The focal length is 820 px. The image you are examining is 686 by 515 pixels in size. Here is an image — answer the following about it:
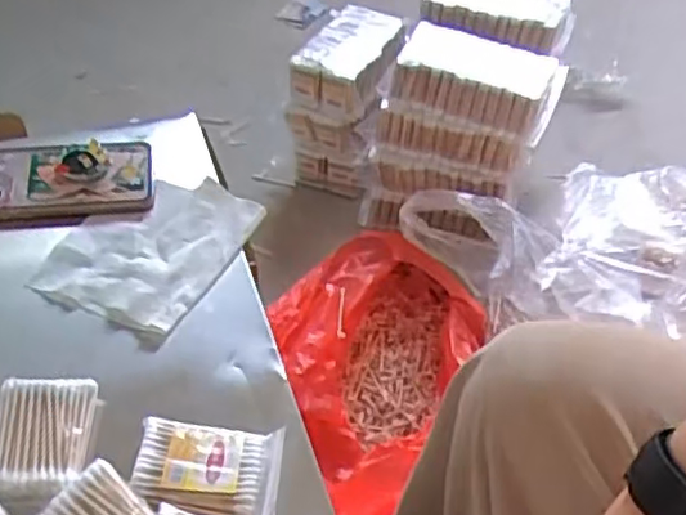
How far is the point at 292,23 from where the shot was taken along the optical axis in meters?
1.714

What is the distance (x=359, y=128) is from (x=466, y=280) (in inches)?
10.44

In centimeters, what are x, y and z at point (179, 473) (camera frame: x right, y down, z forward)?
(-9.4, 12.4, 47.1)

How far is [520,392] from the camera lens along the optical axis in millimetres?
445

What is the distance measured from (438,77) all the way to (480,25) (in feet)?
0.478

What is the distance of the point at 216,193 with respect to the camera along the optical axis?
64.1cm

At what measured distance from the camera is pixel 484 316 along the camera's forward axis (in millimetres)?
1063

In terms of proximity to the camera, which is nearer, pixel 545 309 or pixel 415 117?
pixel 545 309

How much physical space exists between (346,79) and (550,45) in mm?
289

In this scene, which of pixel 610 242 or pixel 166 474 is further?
pixel 610 242

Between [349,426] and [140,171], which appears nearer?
[140,171]

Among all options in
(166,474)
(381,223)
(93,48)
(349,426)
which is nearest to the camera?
(166,474)

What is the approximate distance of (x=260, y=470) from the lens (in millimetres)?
480

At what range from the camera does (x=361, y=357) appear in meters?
1.056

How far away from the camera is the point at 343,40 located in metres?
1.222

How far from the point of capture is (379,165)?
1.176 m

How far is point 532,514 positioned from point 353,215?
0.868 m

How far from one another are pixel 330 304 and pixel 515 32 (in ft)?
1.522

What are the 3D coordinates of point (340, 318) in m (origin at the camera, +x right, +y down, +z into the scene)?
(-0.003, 0.075, 1.008)

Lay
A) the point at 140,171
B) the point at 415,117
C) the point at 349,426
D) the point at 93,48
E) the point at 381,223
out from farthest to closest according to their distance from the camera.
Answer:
the point at 93,48 → the point at 381,223 → the point at 415,117 → the point at 349,426 → the point at 140,171

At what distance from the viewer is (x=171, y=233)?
62.3 centimetres

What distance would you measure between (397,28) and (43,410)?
917 millimetres

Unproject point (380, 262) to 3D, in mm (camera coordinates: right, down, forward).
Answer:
(49, 6, 1070)
